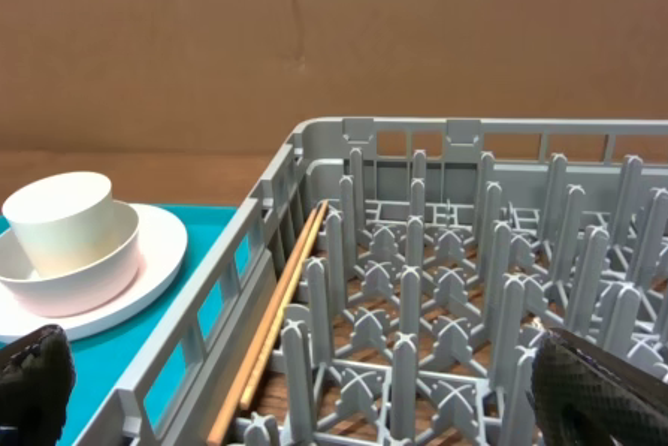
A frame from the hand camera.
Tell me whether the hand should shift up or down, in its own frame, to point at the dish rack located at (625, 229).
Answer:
Down
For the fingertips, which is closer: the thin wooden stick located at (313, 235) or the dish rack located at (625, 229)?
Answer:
The thin wooden stick
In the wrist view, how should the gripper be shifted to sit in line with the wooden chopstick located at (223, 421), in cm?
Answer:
Left 4.2 cm, then down 15.6 cm
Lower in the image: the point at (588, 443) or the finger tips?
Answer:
The point at (588, 443)
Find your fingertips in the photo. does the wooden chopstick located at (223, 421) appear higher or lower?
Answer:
Lower
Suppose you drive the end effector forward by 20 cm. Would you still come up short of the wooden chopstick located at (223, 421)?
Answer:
No
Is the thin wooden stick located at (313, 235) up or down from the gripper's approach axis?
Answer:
Down
